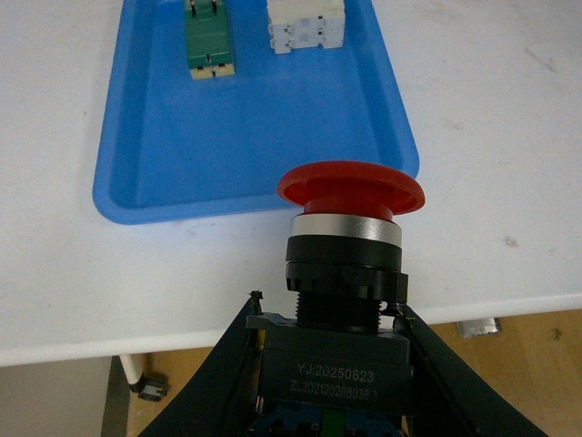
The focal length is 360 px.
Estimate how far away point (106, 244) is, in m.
0.298
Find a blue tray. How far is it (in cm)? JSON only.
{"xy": [191, 147], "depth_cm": 33.5}
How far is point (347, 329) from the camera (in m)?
0.078
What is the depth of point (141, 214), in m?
0.279
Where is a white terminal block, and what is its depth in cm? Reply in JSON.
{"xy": [300, 23], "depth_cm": 35.2}
